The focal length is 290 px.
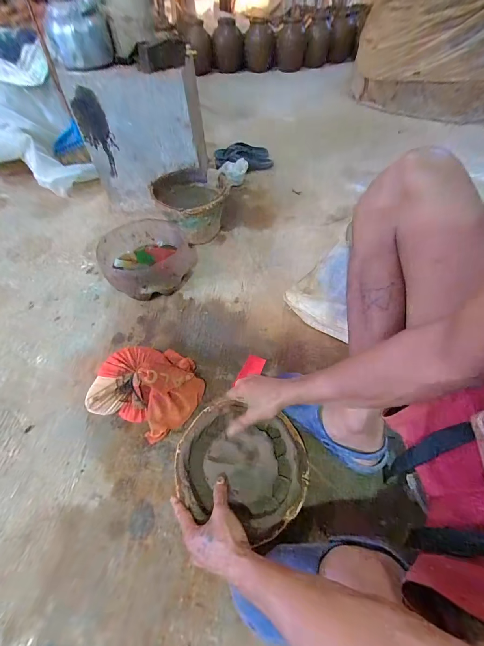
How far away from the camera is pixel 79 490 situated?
1.748 ft

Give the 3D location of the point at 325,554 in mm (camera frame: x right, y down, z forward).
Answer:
(120, 331, 410)

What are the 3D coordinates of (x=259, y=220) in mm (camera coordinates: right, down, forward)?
(69, -397, 1106)

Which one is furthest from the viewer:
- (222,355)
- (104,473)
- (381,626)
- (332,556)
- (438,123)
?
(438,123)

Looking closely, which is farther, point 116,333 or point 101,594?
point 116,333

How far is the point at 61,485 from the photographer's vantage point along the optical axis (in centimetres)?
53.8

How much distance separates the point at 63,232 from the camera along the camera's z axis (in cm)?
108.7

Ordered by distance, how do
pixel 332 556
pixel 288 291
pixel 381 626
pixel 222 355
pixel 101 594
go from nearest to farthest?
pixel 381 626 → pixel 332 556 → pixel 101 594 → pixel 222 355 → pixel 288 291

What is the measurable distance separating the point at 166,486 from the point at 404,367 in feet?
1.51

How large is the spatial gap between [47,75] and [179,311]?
127.1 cm

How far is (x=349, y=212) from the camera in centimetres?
104.9

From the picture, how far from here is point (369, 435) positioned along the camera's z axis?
488 millimetres

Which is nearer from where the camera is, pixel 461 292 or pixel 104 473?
pixel 461 292

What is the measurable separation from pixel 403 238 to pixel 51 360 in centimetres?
78.9

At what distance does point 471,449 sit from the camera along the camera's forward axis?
13.86 inches

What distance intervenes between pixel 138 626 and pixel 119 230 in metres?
0.87

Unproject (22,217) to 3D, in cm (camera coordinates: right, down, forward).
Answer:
(-87.5, -42.1, 113.8)

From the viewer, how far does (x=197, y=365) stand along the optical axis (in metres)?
0.69

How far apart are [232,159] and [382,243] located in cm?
110.8

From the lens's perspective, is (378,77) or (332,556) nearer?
(332,556)

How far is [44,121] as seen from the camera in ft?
4.15

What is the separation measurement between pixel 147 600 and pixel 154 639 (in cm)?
4.5

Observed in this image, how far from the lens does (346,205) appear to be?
105.7cm
